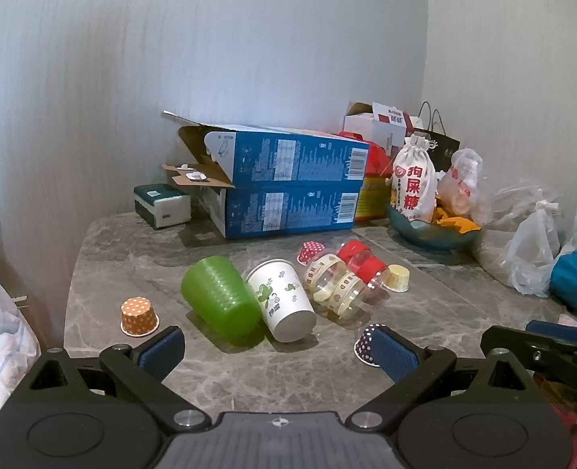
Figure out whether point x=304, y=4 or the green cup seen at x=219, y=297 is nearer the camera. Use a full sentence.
The nearer to the camera, of the green cup seen at x=219, y=297 and point x=304, y=4, is the green cup seen at x=219, y=297.
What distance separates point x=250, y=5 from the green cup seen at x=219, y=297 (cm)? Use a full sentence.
Between point x=250, y=5 and the green cup seen at x=219, y=297, the distance is 72.1 cm.
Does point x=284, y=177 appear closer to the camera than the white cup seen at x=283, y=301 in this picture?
no
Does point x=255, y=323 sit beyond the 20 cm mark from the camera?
yes
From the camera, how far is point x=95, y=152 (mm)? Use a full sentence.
Seen from the camera, point x=95, y=152 lies at a depth of 561 mm.
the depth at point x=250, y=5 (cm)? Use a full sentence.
The camera is separated from point x=250, y=5 by 59.9 cm.
